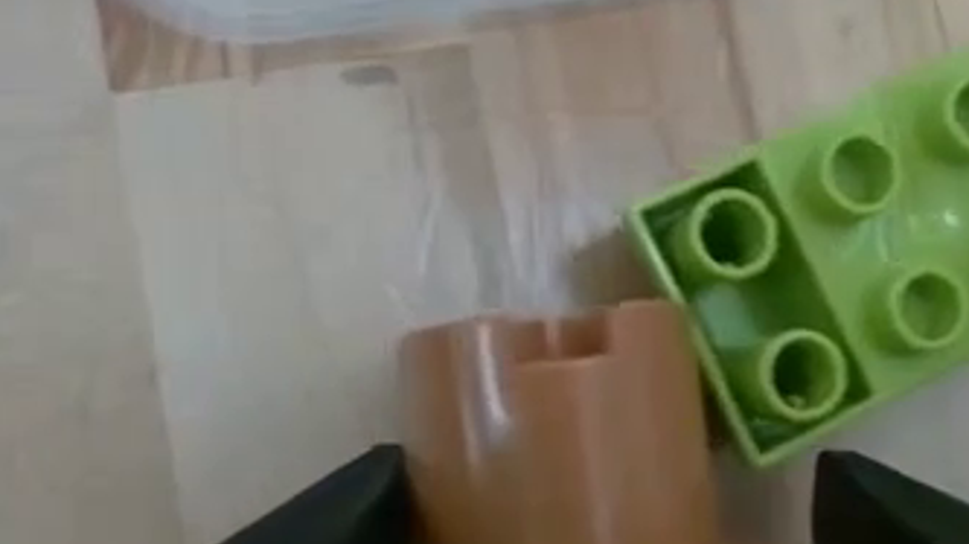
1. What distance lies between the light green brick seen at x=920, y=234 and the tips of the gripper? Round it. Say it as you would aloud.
four centimetres
